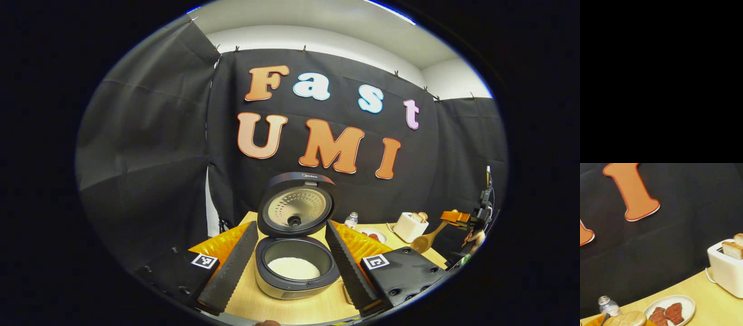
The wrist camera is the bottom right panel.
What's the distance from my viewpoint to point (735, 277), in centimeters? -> approx. 52.5 centimeters
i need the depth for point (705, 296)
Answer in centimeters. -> approx. 65.2 centimeters
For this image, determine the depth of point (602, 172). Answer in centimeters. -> approx. 68.0 centimeters
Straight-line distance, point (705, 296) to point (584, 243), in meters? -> approx. 0.575 meters
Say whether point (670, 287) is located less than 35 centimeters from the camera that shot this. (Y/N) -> N
